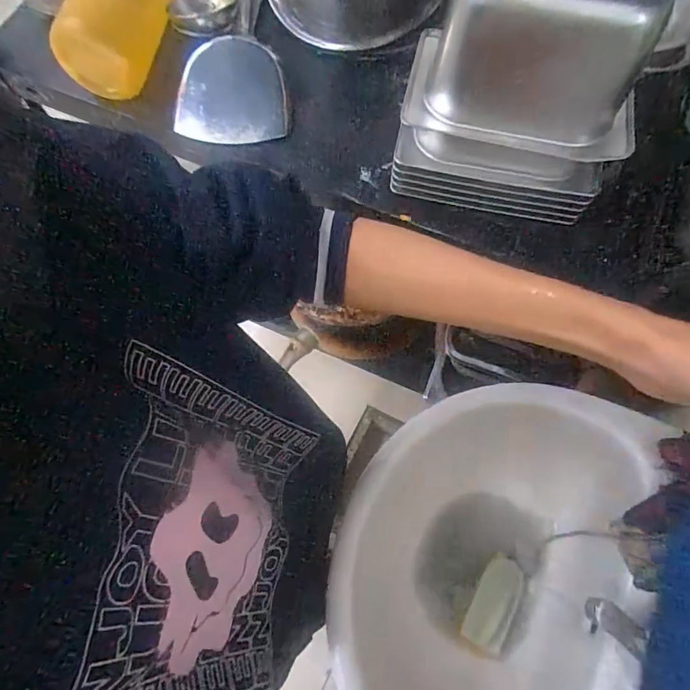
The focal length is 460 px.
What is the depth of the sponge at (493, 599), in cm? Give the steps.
Edge pixels: (515, 560), (476, 650)
Actual size ≈ 13.6 cm
Size in the image = sqrt((515 - 476)^2 + (650 - 560)^2) = 98 px
Distance from the camera = focal length * actual size / size in the image = 460 * 13.6 / 98 = 63.8 cm
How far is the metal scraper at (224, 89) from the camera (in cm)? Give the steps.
Edge pixels: (176, 101), (287, 101)
Actual size ≈ 11.5 cm
Size in the image = 287 - 176 = 111 px
Distance from the camera = focal length * actual size / size in the image = 460 * 11.5 / 111 = 47.7 cm
